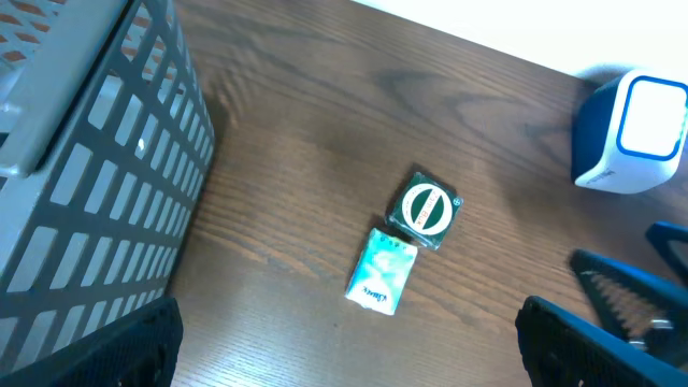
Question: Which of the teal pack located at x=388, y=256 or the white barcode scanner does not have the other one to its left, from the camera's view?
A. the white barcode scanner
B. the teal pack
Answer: B. the teal pack

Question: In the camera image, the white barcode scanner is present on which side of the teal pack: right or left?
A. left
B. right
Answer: B. right

